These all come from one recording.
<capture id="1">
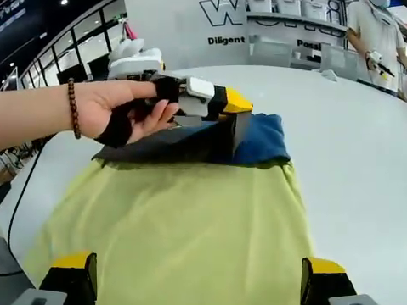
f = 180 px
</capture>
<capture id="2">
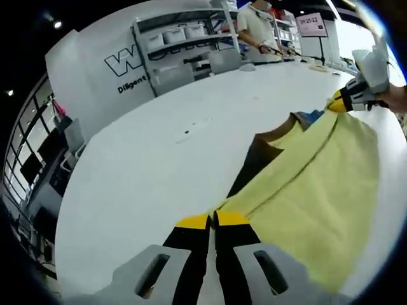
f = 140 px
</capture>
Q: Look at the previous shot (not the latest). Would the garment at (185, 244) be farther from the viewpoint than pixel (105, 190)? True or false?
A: False.
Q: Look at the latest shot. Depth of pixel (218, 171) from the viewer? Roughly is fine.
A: Pixel (218, 171) sits 7 inches from the camera.
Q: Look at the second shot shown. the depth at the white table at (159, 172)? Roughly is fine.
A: The white table at (159, 172) sits 8 inches from the camera.
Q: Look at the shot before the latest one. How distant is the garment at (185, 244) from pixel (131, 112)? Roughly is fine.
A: As the crow flies, pixel (131, 112) to the garment at (185, 244) is 6 inches.
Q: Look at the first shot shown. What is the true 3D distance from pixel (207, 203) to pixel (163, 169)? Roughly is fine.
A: A string stretched from pixel (207, 203) to pixel (163, 169) would measure 4 inches.
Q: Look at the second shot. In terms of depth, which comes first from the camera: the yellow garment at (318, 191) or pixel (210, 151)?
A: Depth-wise, of the yellow garment at (318, 191) and pixel (210, 151), the nearer is the yellow garment at (318, 191).
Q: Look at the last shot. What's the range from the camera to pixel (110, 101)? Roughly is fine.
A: The photo places pixel (110, 101) at a depth of 70 inches.
